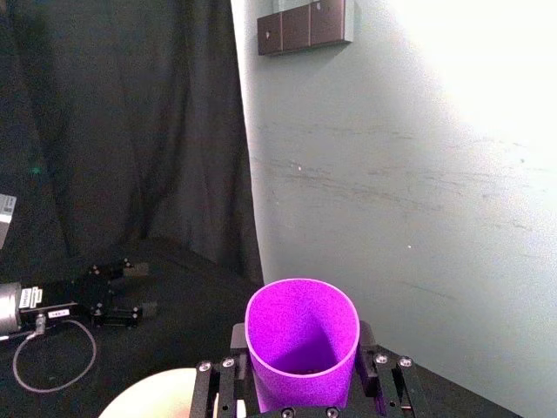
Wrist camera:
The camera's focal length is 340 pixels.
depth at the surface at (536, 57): 0.530 m
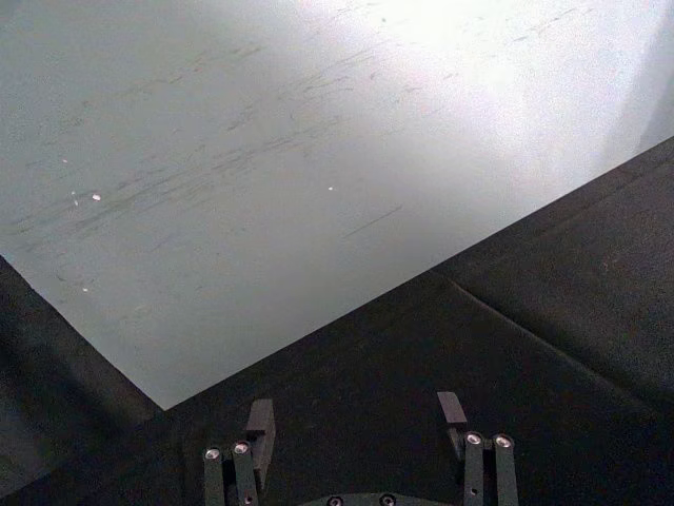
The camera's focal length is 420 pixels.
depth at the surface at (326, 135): 0.658 m
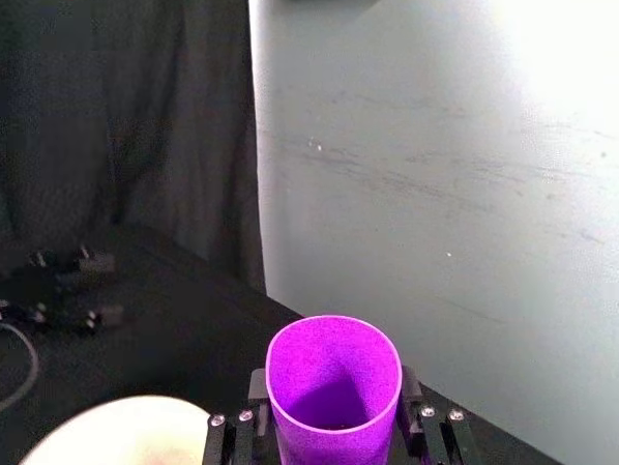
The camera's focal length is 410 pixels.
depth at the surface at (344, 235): 0.873 m
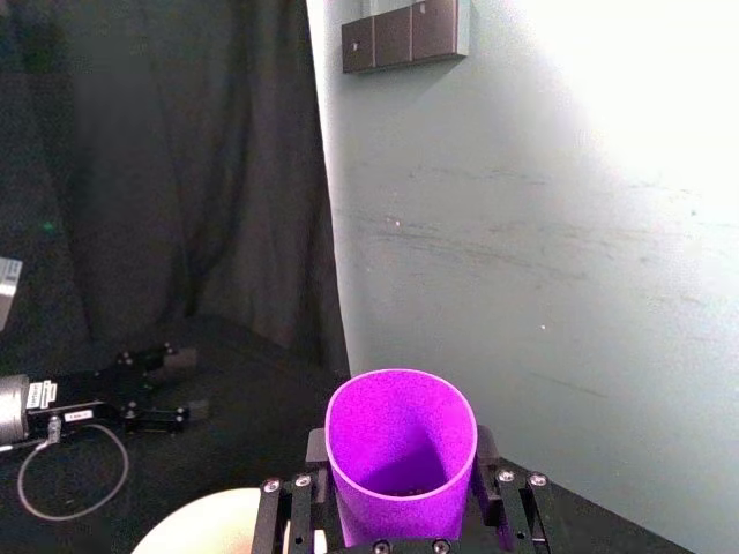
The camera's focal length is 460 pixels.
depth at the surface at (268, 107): 0.929 m
